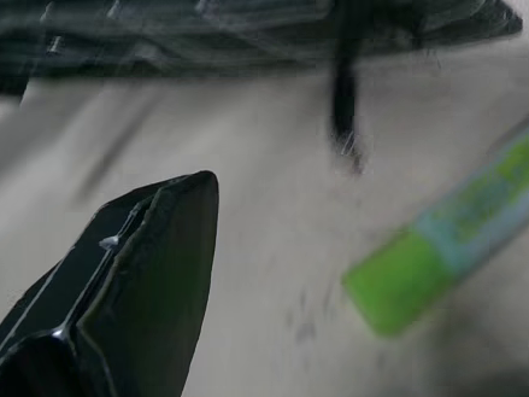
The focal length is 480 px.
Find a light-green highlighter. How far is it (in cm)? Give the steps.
Pixel: (480, 209)
Edge pixels: (455, 190), (500, 246)
Apparent size = √((500 - 455)² + (246 - 190)²) = 72 px
True size ≈ 2.5 cm
Depth = focal length · true size / apparent size = 480 · 2.5 / 72 = 16.7 cm
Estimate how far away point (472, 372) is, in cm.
14.7
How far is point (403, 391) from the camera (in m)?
0.151
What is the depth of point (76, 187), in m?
0.263
